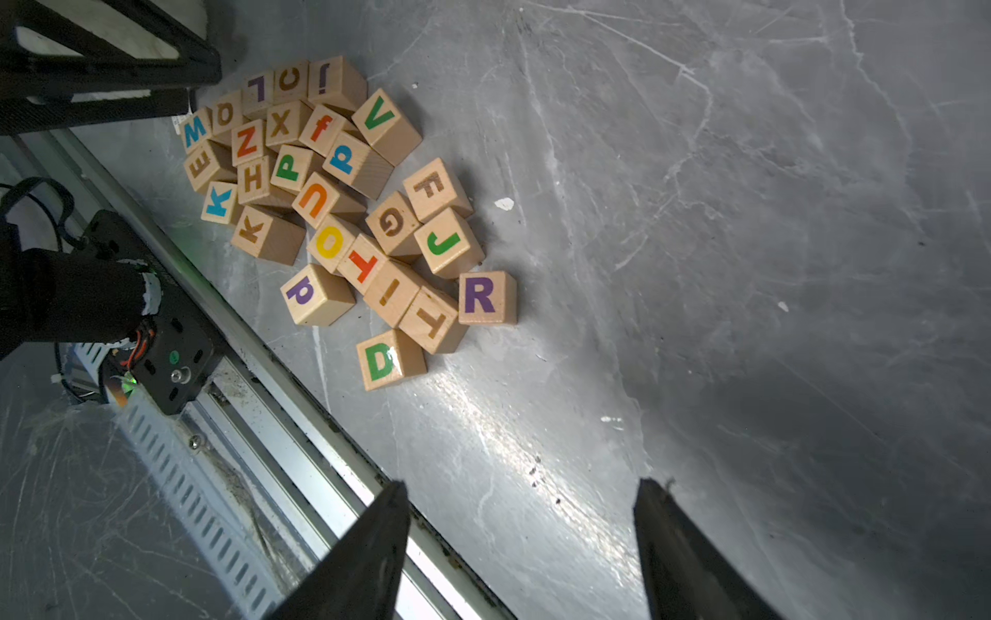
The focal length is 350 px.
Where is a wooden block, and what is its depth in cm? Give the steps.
Location: (390, 356)
Edges: (384, 333), (397, 382)
Span in pixels = √((397 − 384)² + (382 − 333)²) = 51 px
True span ≈ 3.0 cm
Depth = focal length × true span / span in pixels = 350 × 3.0 / 51 = 20.6 cm
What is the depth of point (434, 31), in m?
0.267
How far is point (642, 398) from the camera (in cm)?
20.6
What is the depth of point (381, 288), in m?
0.222
